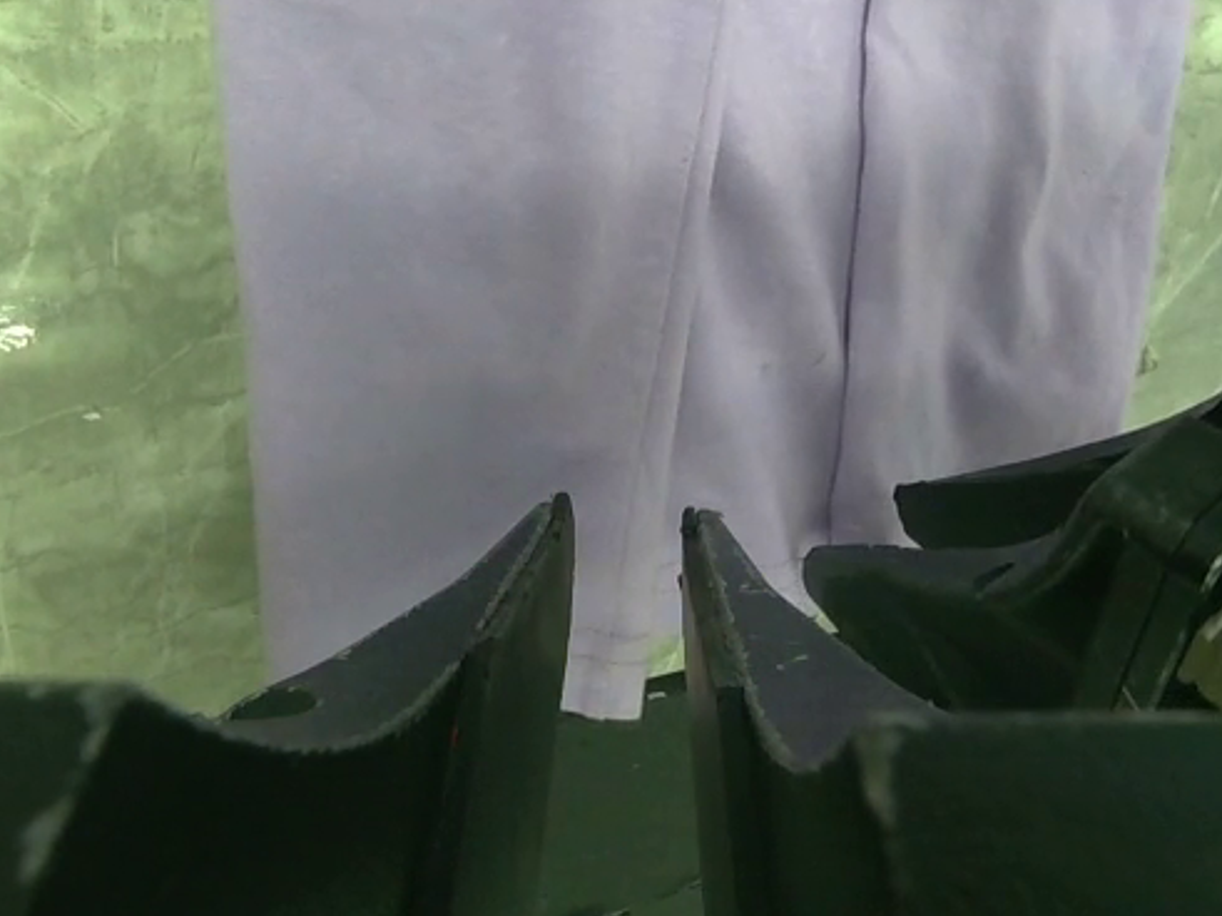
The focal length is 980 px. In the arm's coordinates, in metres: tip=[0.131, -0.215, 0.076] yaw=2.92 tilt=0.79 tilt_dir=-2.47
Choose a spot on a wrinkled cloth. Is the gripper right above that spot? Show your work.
Wrinkled cloth: at (698, 155)
Spot straight below the gripper: (467, 414)
Offset right in the image: about 0.054 m
Offset up in the image: about 0.051 m
Image right, in the arm's axes = (cos(yaw), sin(yaw)) = (cos(2.92), sin(2.92)) = (-0.976, 0.220)
Image up, in the arm's axes = (-sin(yaw), cos(yaw)) = (-0.220, -0.976)
Move = offset right * image right + offset up * image up = 0.054 * (-0.976, 0.220) + 0.051 * (-0.220, -0.976) = (-0.064, -0.038) m
New position = tip + move = (0.131, -0.215) + (-0.064, -0.038) = (0.067, -0.253) m
Length of the move = sqrt((-0.064)^2 + (-0.038)^2) = 0.074 m
Lined up (within 0.02 m)? 0.074 >= 0.02, so no
